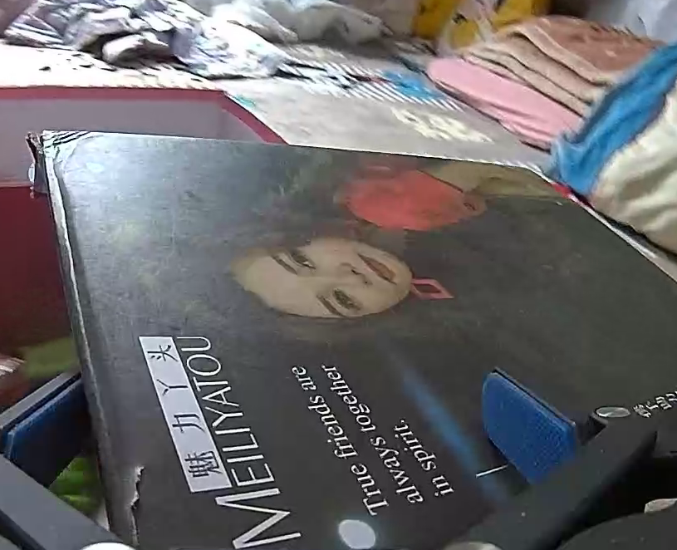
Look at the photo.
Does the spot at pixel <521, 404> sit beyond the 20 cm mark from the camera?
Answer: No
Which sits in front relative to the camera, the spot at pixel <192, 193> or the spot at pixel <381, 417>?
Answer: The spot at pixel <381, 417>
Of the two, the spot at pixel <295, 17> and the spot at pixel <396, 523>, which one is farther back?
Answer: The spot at pixel <295, 17>
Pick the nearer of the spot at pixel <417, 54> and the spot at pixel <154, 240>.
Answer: The spot at pixel <154, 240>
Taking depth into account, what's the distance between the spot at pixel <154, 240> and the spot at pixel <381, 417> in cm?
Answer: 7.7 cm
